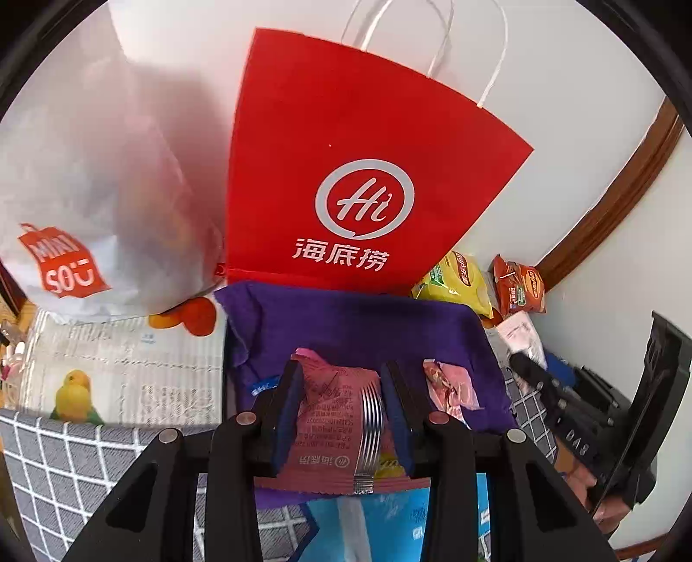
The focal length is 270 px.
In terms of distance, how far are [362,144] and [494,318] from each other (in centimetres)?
41.3

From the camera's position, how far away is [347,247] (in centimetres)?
25.0

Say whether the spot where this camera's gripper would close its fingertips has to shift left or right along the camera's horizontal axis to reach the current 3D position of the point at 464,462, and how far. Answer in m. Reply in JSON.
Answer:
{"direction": "right", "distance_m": 0.033}

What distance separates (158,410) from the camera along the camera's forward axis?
7.45 inches

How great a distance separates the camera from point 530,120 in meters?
0.225

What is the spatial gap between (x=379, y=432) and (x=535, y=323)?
0.700 metres

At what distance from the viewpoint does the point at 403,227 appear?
0.235 meters

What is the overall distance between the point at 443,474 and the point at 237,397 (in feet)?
0.687

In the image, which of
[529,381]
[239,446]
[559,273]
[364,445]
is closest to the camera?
[239,446]

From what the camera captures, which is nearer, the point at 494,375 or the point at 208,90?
the point at 208,90

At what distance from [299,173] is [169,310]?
8.04 inches

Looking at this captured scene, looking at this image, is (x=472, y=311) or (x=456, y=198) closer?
(x=456, y=198)

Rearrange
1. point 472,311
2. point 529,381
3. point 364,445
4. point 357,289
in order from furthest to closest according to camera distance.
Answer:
point 472,311
point 357,289
point 529,381
point 364,445

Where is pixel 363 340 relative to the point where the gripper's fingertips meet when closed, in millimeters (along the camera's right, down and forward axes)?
(27, 11, 178)

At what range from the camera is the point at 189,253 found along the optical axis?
223 millimetres

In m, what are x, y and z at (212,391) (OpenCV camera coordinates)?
(-0.123, 0.087, 0.223)

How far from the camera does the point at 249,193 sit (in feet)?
0.602

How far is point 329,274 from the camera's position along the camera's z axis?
0.913 ft

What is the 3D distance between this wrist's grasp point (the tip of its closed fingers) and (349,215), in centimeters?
13.9

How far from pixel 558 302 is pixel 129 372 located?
83.1 cm

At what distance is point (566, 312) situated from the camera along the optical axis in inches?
19.20

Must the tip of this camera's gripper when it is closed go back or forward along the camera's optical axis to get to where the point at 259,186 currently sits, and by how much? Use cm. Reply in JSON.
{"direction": "forward", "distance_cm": 4.9}

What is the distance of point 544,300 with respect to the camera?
0.503 m

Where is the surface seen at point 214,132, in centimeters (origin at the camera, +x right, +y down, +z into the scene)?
(-12.6, -16.8, 20.5)

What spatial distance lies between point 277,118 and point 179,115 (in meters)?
0.139

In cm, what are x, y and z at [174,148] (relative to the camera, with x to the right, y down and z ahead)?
(-17.2, -15.8, 20.2)

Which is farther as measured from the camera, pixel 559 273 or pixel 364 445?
pixel 559 273
